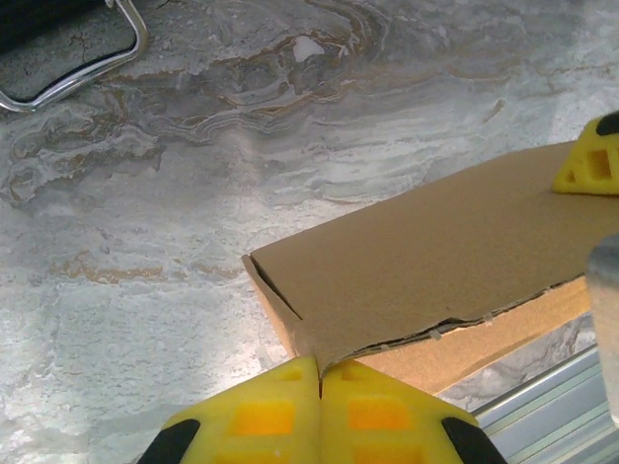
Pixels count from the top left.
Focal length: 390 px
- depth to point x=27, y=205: 10 inches
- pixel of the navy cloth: no navy cloth in view
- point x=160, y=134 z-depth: 10 inches
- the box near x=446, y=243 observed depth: 5 inches
